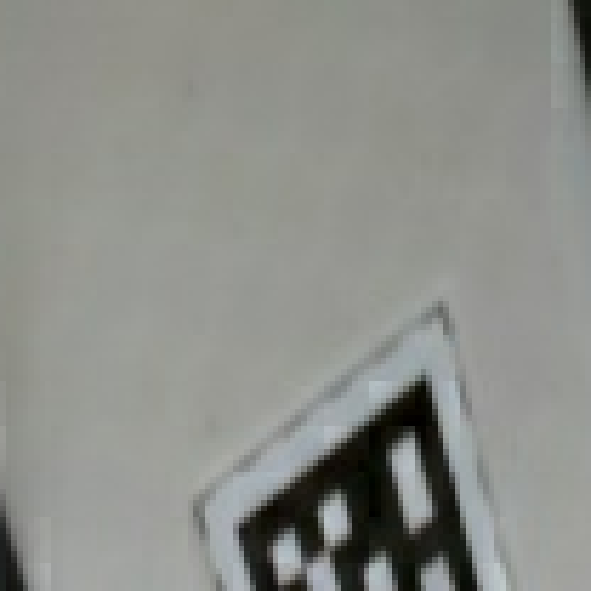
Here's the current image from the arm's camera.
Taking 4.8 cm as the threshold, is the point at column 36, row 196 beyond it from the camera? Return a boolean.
True
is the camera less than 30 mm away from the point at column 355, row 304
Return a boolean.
False
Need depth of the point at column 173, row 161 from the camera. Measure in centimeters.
It's roughly 8.1 cm from the lens.
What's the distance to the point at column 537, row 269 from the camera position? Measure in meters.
I'd estimate 0.081 m.
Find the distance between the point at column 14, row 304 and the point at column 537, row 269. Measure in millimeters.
Around 47 mm, point to point.
